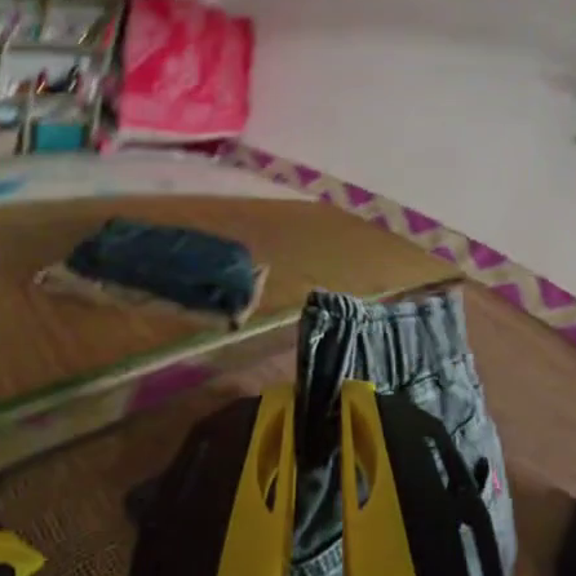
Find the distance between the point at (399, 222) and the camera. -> around 225.2 cm
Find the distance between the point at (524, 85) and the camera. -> around 162.5 cm
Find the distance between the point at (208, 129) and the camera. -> around 276.5 cm
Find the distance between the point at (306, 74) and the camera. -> around 248.9 cm
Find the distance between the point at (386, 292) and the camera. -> around 119.2 cm
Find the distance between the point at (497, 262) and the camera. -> around 190.0 cm
